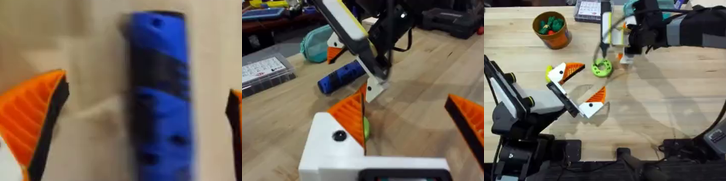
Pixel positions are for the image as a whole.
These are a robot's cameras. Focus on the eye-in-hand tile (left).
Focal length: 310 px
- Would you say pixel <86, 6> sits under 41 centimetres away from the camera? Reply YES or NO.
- YES
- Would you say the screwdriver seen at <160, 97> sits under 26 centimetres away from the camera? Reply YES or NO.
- YES
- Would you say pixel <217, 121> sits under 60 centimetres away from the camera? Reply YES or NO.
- YES
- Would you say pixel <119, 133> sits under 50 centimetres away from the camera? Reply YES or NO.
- YES
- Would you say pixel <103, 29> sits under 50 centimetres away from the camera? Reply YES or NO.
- YES
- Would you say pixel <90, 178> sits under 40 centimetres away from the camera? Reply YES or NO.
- YES
